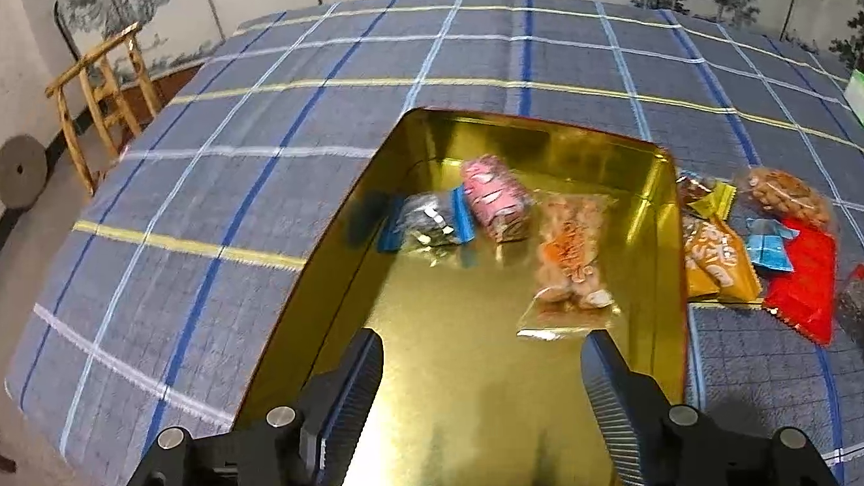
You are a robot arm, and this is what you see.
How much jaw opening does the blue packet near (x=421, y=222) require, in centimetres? around 3.3 cm
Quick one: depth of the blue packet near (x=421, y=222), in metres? around 0.234 m
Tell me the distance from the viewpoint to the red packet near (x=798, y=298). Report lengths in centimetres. around 19.9 cm
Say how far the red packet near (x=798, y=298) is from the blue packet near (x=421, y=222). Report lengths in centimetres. around 24.8 cm
